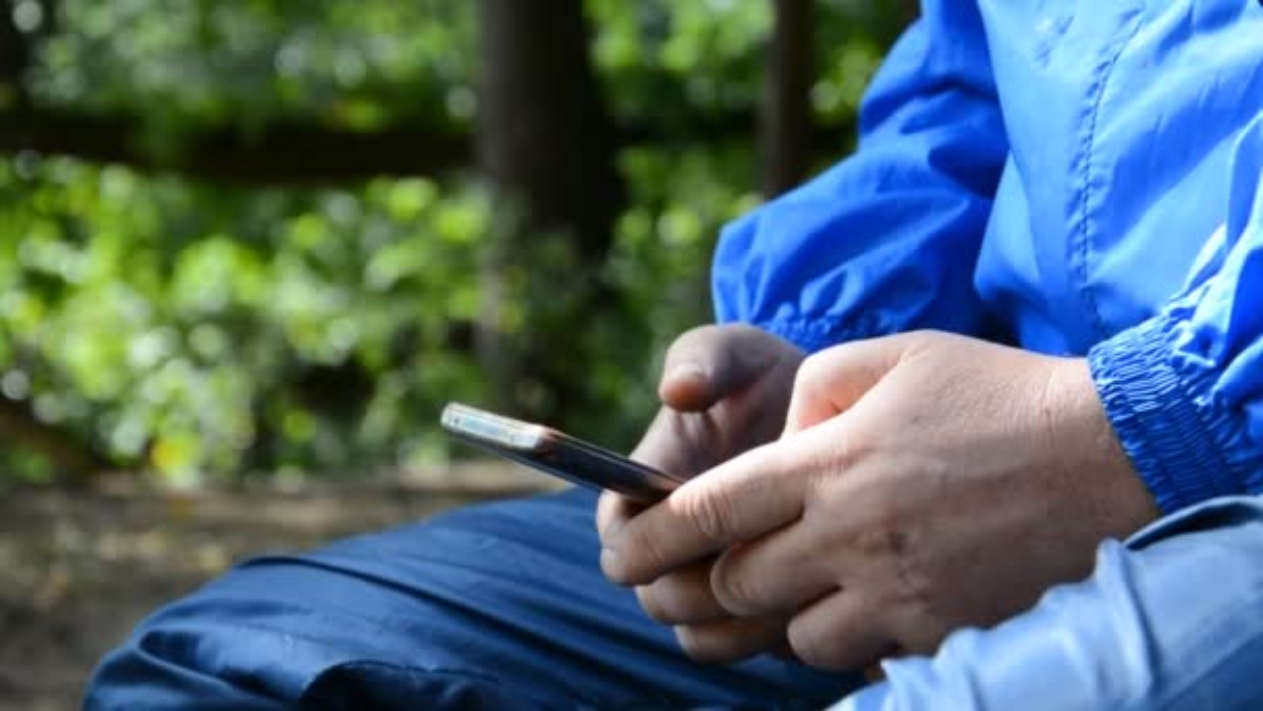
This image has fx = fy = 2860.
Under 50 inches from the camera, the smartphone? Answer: Yes
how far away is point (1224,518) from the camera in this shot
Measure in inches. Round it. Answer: Approx. 33 inches
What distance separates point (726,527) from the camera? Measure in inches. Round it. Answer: Approx. 37 inches
